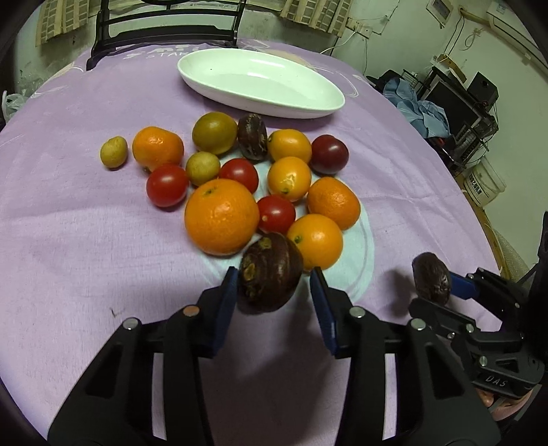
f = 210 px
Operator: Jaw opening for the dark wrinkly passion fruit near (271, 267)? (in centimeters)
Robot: about 3.3 centimeters
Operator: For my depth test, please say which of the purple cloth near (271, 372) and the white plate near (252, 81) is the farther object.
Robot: the white plate
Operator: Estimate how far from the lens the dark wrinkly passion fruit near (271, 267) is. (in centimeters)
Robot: about 10.1 centimeters
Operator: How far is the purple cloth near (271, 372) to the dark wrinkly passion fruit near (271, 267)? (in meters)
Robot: about 0.065 meters
